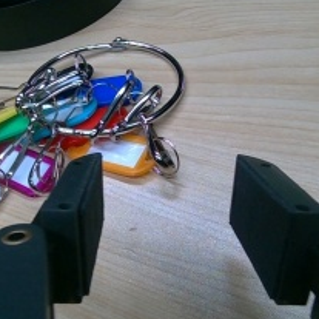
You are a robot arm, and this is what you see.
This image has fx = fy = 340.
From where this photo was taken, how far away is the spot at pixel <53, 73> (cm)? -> approx. 19.3 centimetres
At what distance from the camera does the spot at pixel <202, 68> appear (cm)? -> approx. 19.0 centimetres
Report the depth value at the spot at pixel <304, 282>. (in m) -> approx. 0.075 metres
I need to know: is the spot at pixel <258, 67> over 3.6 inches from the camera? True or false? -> true
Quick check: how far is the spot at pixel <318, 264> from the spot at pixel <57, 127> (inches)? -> approx. 5.0 inches
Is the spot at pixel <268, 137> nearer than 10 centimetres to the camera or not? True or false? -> false
